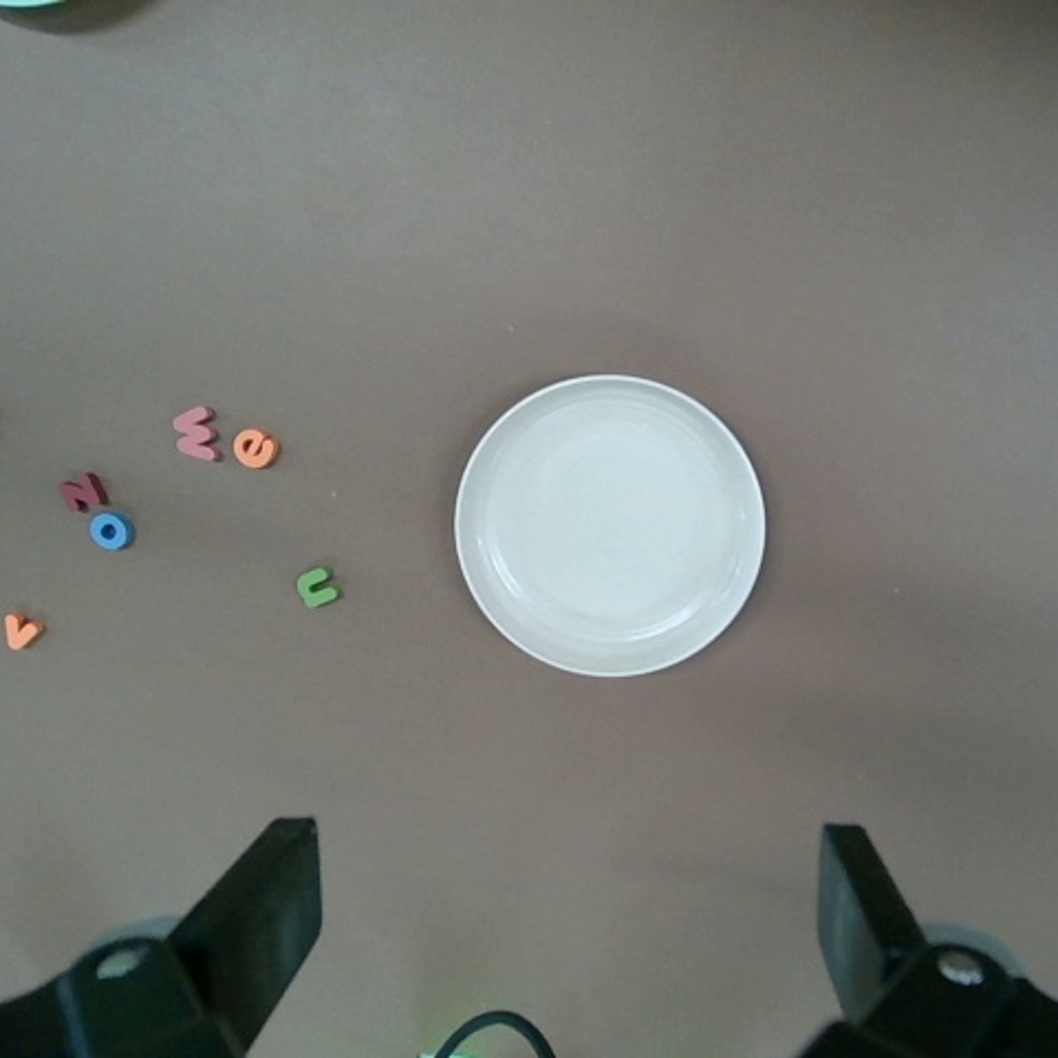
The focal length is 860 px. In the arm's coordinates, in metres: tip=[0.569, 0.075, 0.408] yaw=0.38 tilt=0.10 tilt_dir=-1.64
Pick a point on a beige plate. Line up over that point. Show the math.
Beige plate: at (607, 525)
Going straight down, the gripper lands at: (637, 496)
Error right in the picture ~ -0.020 m
Error up in the picture ~ -0.020 m
Picture right, in the arm's axes = (cos(yaw), sin(yaw)) = (cos(0.38), sin(0.38)) = (0.929, 0.371)
Picture up, in the arm's axes = (-sin(yaw), cos(yaw)) = (-0.371, 0.929)
Move = error right * picture right + error up * picture up = -0.020 * (0.929, 0.371) + (-0.020) * (-0.371, 0.929) = (-0.011, -0.026) m
Target = tip + move = (0.569, 0.075) + (-0.011, -0.026) = (0.558, 0.049) m
Distance to move = sqrt((-0.011)**2 + (-0.026)**2) = 0.028 m
Lined up before the move (within 0.02 m)? 0.028 >= 0.02, so no
